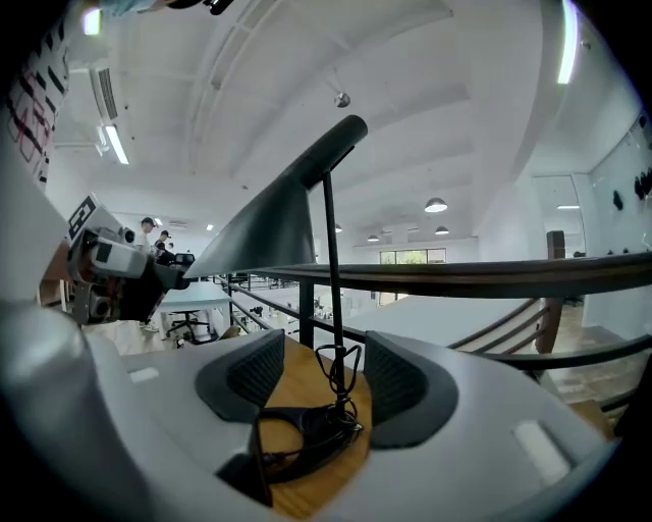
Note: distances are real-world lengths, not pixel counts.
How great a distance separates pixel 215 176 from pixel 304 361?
513.2cm

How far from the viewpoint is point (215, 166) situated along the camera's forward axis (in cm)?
328.7

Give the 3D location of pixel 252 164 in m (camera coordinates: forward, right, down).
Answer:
(3.483, -1.858, -2.456)

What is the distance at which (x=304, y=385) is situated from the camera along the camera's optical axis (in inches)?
13.94

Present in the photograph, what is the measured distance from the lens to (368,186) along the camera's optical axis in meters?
4.384

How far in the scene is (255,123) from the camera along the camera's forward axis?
2346 millimetres

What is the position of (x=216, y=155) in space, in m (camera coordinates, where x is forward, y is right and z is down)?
(2.932, -2.616, -2.527)

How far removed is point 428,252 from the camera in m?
5.787

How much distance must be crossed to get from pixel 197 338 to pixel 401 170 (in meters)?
5.520

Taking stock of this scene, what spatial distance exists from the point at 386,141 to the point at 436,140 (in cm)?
110.1

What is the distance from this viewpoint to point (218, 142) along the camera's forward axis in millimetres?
2568

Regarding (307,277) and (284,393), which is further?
(307,277)

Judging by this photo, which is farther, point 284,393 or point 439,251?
point 439,251

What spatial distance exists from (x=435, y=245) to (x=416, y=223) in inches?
47.19

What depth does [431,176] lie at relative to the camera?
341.8cm

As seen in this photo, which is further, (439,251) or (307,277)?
(439,251)

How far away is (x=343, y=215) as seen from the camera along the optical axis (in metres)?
6.116
